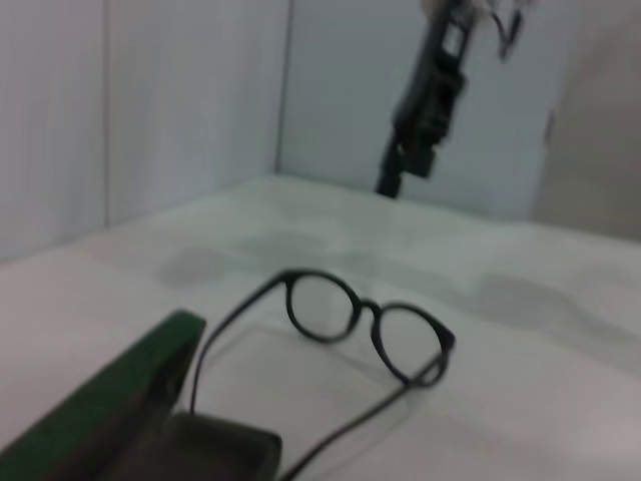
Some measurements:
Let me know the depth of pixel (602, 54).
91.7 centimeters.
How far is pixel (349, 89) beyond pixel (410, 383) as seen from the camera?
47.4 centimeters.
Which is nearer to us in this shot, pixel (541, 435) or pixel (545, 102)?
Pixel (541, 435).
